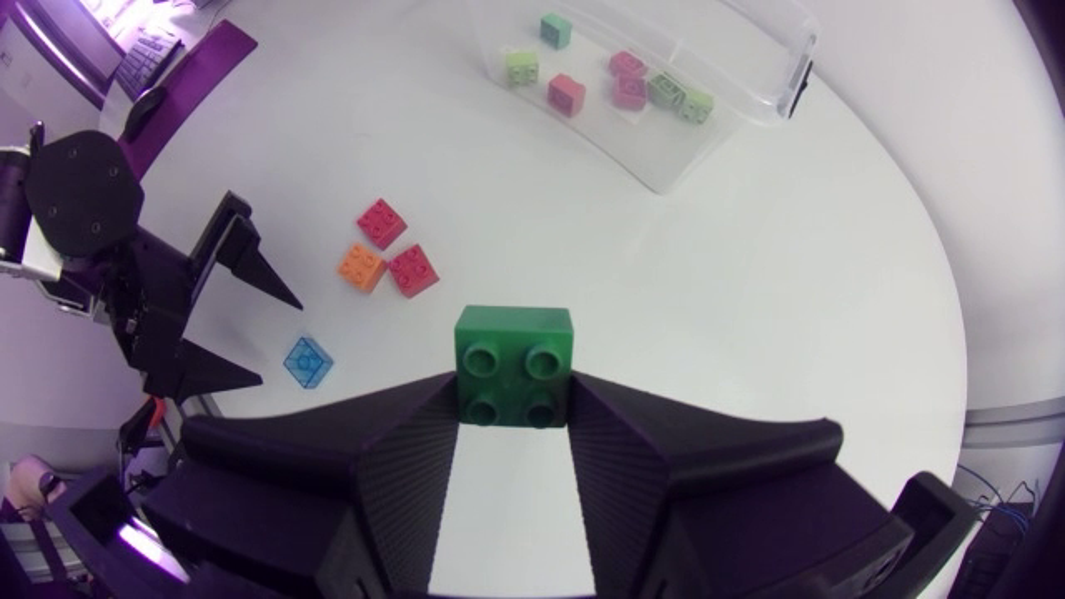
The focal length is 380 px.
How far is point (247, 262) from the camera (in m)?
0.210
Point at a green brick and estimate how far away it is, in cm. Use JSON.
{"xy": [515, 361], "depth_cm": 9.4}
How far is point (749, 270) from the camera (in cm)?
31.4
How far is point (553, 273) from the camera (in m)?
0.315
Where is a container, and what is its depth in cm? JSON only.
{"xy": [796, 75], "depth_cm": 18.3}
